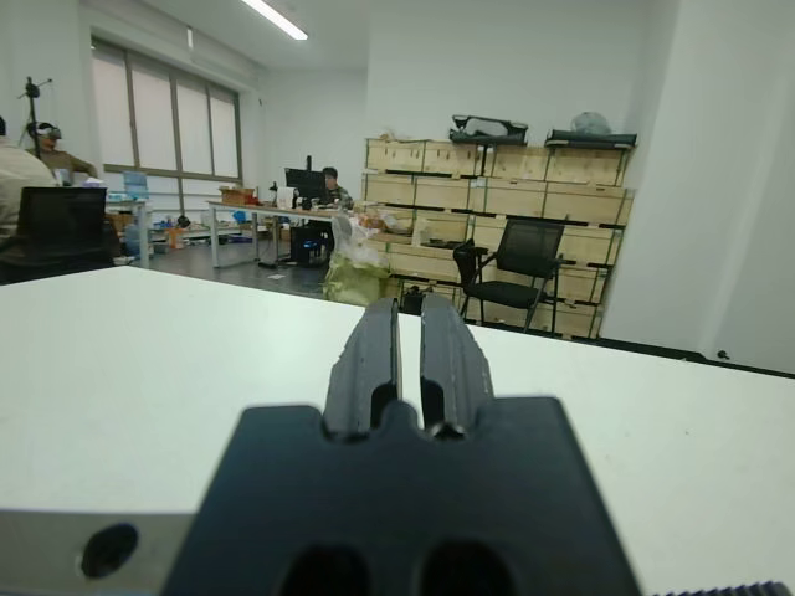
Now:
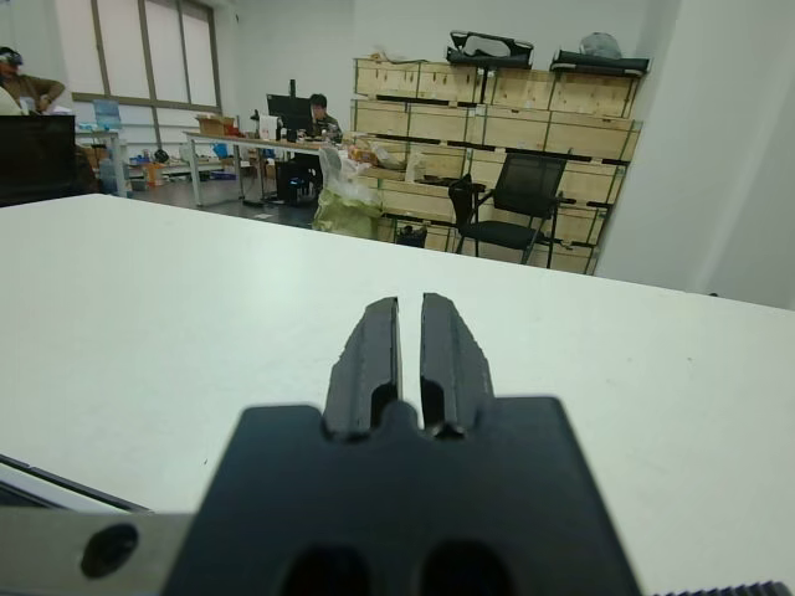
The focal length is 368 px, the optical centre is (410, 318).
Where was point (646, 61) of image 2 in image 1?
[634, 136]
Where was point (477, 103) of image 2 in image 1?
[478, 176]
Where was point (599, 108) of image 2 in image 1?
[592, 178]
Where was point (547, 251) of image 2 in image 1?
[551, 309]
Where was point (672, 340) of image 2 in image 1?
[670, 413]
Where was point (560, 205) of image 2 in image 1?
[561, 266]
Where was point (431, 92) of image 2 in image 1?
[435, 166]
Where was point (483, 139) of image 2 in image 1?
[485, 207]
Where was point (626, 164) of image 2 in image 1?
[622, 228]
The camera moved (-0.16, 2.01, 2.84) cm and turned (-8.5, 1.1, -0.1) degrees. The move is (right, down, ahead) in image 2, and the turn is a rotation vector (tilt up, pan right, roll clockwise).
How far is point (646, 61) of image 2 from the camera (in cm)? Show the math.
In image 1: (634, 136)
Lens distortion: small
With the camera's turn undone = (634, 136) rotated by (8.5, -1.1, 0.1) degrees = (645, 65)
Disparity in y = 65 - 61 = 4 px, too small to triangulate
Estimated depth ≈ 211.9 cm
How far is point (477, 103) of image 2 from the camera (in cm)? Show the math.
In image 1: (478, 176)
Lens distortion: small
With the camera's turn undone = (478, 176) rotated by (8.5, -1.1, 0.1) degrees = (476, 110)
Disparity in y = 110 - 103 = 7 px, too small to triangulate
Estimated depth ≈ 246.2 cm
